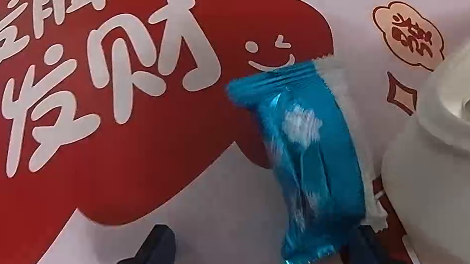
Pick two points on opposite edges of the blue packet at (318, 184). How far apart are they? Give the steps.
Actual span ≈ 7.2 cm
Opposite edges: (280, 68), (339, 248)
Span in pixels = √((339 − 280)² + (248 − 68)²) = 189 px
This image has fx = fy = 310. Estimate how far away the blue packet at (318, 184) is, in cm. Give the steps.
Distance from the camera = focal length × actual span ÷ span in pixels = 310 × 7.2 ÷ 189 = 11.8 cm
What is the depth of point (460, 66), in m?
0.07
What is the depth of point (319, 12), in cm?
16.7
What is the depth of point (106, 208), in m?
0.13
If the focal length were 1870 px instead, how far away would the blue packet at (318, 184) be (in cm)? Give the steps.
Distance from the camera = focal length × actual span ÷ span in pixels = 1870 × 7.2 ÷ 189 = 71.2 cm
